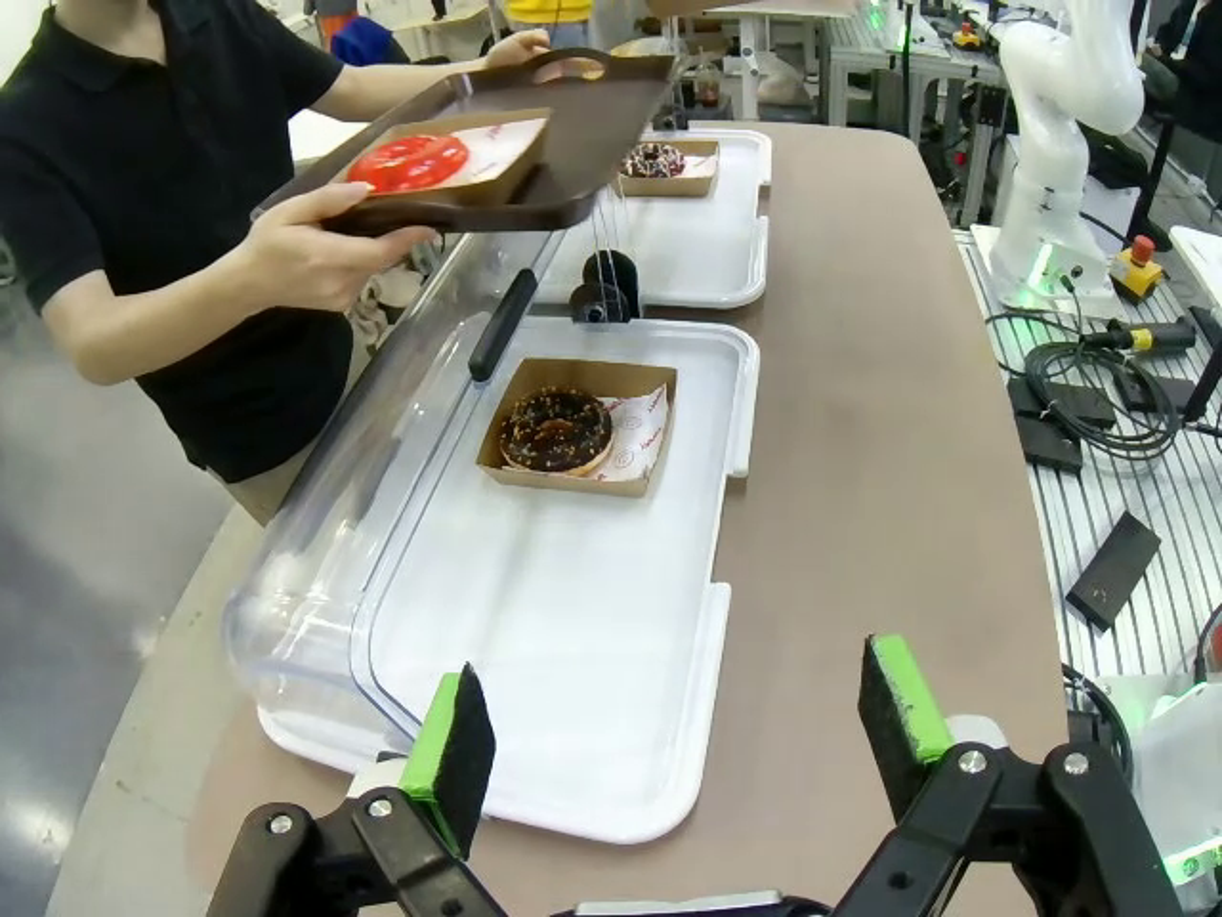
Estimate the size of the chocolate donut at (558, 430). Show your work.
Actual size ≈ 9.2 cm
Edge pixels: (502, 424), (610, 435)
Apparent size = √((610 − 502)² + (435 − 424)²) = 109 px
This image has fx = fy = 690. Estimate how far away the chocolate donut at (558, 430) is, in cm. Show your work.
Depth = focal length × actual size ÷ apparent size = 690 × 9.2 ÷ 109 = 58.2 cm
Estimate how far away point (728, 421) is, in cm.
57.5
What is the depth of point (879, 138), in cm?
97.3
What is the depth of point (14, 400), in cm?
233.6
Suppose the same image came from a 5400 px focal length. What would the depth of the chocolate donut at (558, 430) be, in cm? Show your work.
Depth = focal length × actual size ÷ apparent size = 5400 × 9.2 ÷ 109 = 455.8 cm
